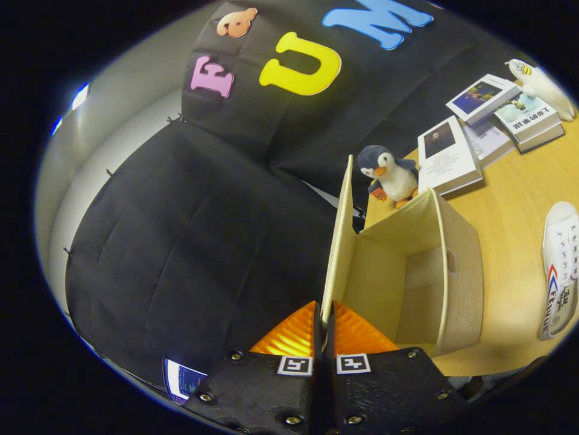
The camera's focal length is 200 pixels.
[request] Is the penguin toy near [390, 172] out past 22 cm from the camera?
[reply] yes
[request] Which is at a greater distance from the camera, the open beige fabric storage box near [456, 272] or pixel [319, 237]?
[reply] pixel [319, 237]
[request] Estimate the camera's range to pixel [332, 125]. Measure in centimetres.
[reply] roughly 76.8 cm
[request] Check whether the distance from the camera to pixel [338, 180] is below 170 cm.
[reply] yes
